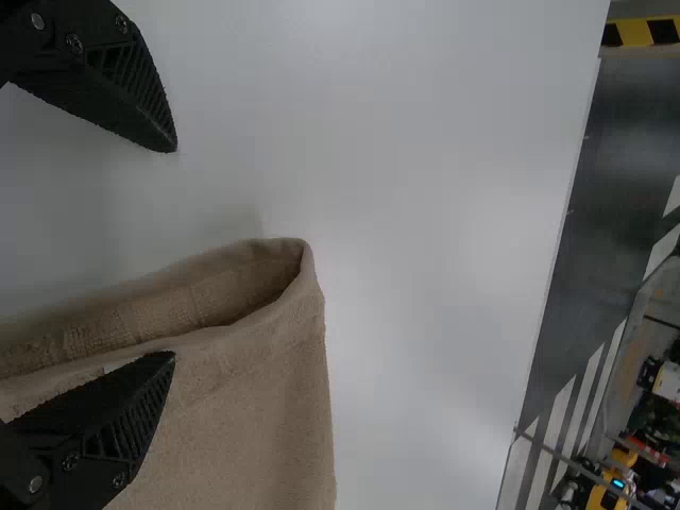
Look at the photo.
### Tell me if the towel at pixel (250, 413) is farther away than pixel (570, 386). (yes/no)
no

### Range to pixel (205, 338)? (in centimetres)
23 cm

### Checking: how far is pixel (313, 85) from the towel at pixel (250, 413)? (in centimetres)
21 cm

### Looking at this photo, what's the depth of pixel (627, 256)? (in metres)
4.67 m

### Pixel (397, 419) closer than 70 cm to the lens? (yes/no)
yes

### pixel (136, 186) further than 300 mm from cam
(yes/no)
no

